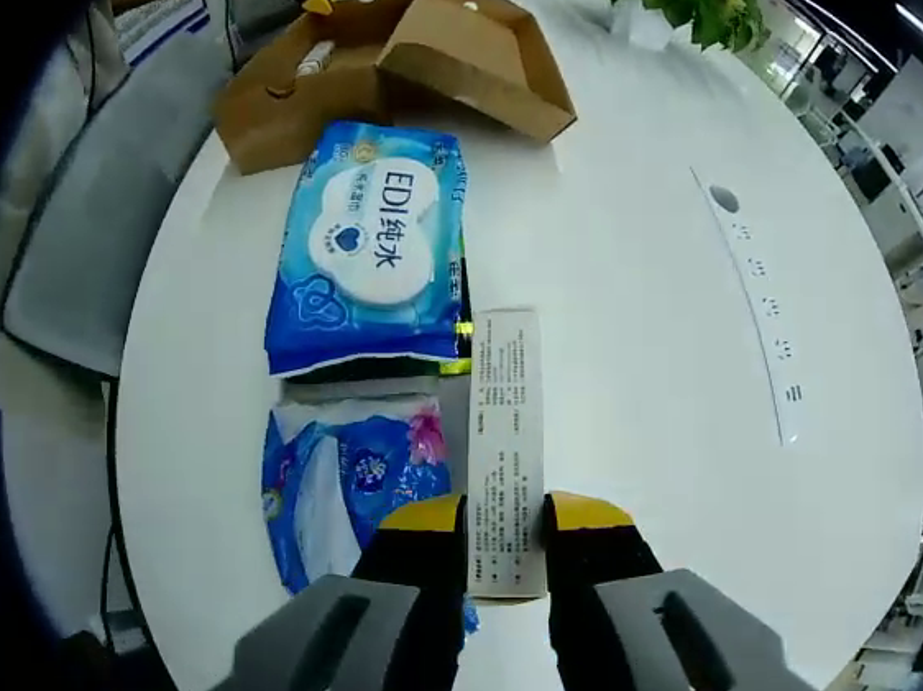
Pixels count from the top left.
<question>Which is it in the photo: is the blue wipes pack up or down from the slim printed carton at (508,448)?</question>
<answer>up</answer>
<question>If the slim printed carton at (508,448) were pushed to the blue wipes pack, would it move closer to the viewer or farther from the viewer?</question>
<answer>farther</answer>
<question>Assess: is the slim printed carton at (508,448) narrow enough for a finger spread of 10 millimeters?</question>
<answer>nope</answer>
